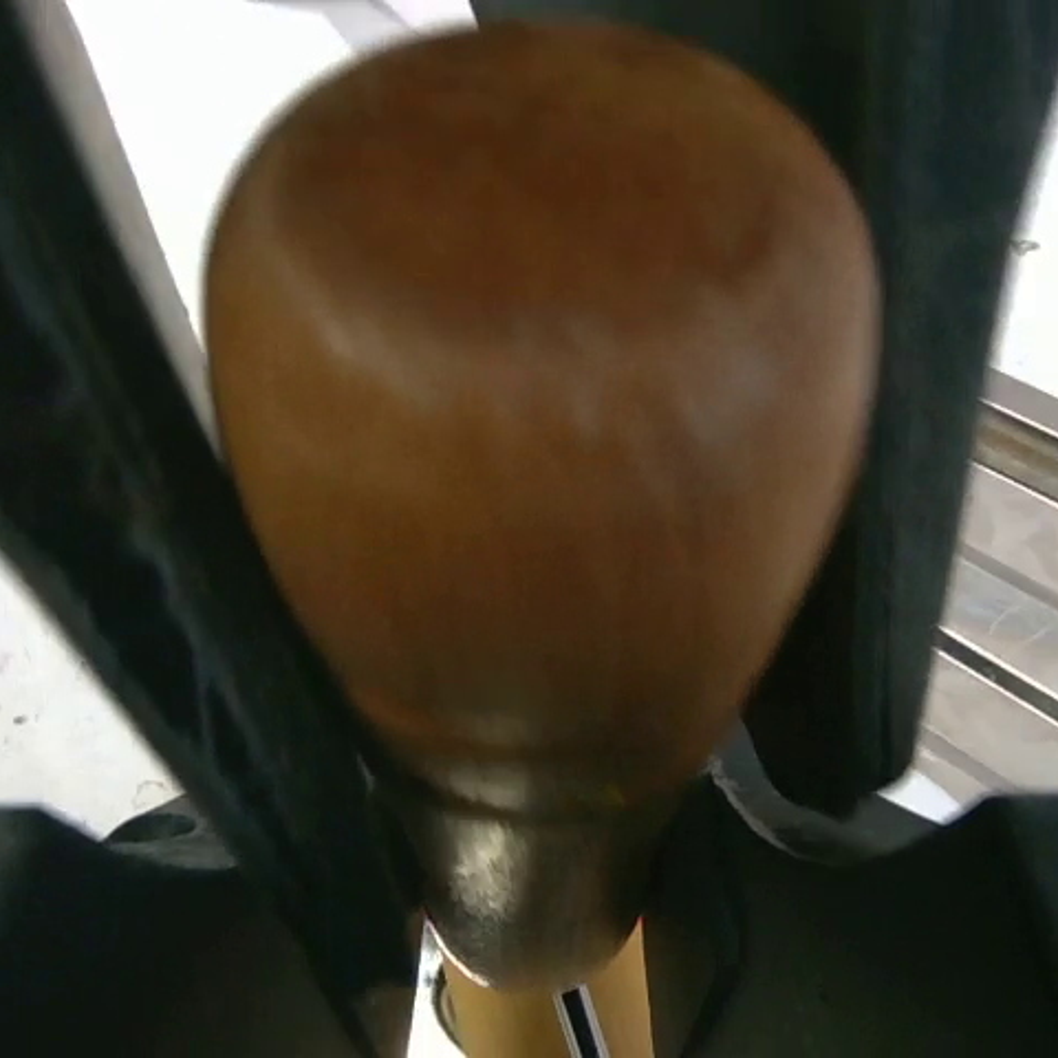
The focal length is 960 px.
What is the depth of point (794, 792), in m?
0.076
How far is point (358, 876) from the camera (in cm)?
7.0
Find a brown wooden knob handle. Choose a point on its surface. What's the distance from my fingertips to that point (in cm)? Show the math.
Where the fingertips would meet: at (533, 645), depth: about 14.9 cm
Brown wooden knob handle: at (543, 287), depth: about 4.0 cm
Forward = object depth - fingertip depth = 4.0 - 14.9 = -10.9 cm
Right of the fingertips: about 0.3 cm
Down from the fingertips: about -2.8 cm
Straight-line distance = sqrt(forward^2 + right^2 + down^2) = sqrt((-10.9)^2 + 0.3^2 + (-2.8)^2) = 11.3 cm
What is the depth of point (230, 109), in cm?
37.7
